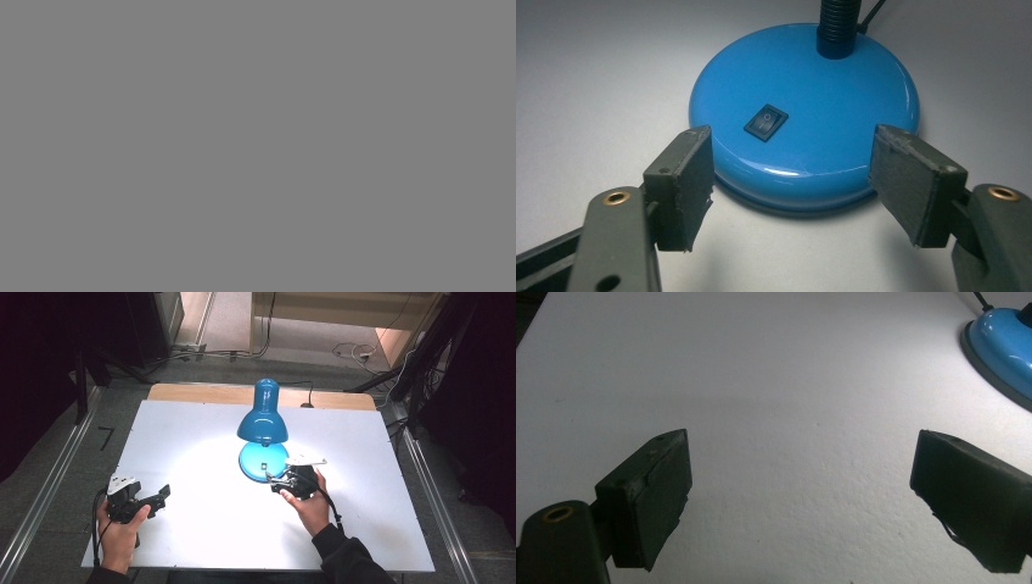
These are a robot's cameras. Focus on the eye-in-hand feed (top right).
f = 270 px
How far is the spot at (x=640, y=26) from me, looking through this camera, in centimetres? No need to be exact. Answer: 24 centimetres
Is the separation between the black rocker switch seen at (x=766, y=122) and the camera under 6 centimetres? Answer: no
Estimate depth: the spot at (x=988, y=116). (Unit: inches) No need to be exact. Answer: 7 inches
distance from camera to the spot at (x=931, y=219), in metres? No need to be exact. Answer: 0.07 metres
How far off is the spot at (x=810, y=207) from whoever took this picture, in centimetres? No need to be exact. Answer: 13 centimetres
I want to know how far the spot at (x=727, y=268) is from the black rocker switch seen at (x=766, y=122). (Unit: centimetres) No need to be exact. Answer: 8 centimetres
